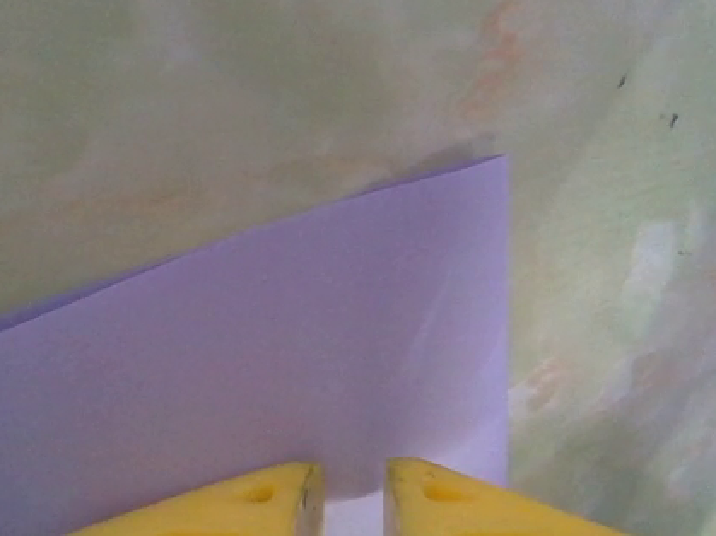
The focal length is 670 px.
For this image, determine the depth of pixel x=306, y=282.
Looks like 81 mm.
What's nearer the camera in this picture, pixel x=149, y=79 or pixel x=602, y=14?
Pretty sure it's pixel x=149, y=79.
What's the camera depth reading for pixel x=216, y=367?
That's 78 mm.
